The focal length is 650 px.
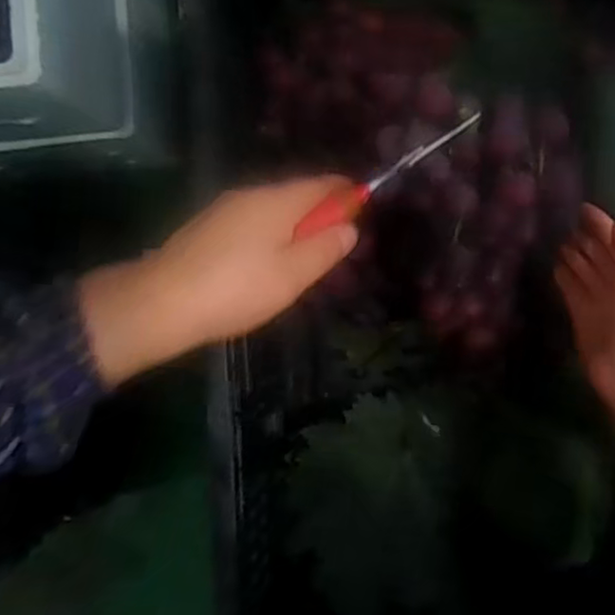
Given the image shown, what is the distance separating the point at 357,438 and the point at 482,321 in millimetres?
173

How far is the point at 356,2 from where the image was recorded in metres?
0.512

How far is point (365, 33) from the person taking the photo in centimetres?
51.5

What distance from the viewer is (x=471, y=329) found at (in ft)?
1.600

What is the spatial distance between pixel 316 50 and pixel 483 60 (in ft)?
0.447

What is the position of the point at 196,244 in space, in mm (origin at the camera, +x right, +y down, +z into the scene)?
(-50, -34, 337)

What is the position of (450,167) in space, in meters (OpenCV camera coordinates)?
(0.093, -0.090, 0.393)

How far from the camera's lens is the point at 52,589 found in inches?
50.92

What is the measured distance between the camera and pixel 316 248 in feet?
1.158

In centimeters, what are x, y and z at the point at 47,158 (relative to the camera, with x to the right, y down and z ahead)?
(-40.0, -24.9, 111.0)

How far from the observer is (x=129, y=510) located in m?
1.348

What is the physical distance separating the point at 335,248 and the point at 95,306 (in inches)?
4.96

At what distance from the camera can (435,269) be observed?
1.486ft

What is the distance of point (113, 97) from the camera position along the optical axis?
95.1 cm

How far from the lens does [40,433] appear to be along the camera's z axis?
0.962ft
